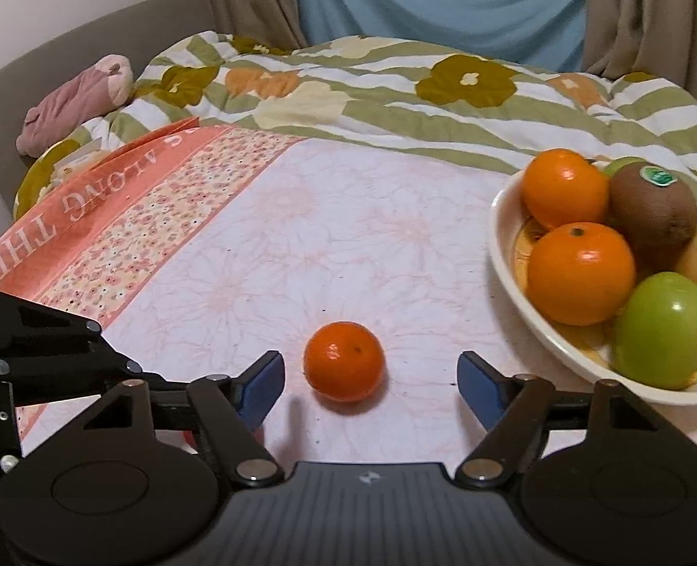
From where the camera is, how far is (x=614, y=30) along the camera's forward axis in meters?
0.755

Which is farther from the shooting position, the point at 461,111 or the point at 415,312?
the point at 461,111

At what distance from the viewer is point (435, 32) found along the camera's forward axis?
121.9 cm

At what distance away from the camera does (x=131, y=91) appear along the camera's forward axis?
896 mm

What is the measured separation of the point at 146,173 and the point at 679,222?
0.460 meters

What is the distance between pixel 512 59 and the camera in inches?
45.93

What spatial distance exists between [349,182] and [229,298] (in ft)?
0.457

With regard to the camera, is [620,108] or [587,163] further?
[620,108]

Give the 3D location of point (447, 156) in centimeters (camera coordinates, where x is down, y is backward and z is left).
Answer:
(-22.5, -64.1, -17.4)

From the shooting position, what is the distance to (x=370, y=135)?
2.449 feet

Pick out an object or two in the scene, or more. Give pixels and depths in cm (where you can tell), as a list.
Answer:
- mandarin (344, 361): 16.3 cm
- pink pillow (74, 100): 78.7 cm
- striped floral duvet (388, 94): 84.5 cm
- cream bowl (504, 254)

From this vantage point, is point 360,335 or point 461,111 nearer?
point 360,335

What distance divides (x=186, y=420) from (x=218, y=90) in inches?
42.90

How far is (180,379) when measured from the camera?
0.196 m

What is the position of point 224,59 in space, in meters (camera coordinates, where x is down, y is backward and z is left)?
(-0.771, -1.126, 0.444)

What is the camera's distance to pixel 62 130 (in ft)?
2.548

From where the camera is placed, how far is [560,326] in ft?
0.591

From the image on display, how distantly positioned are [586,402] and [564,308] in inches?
3.71
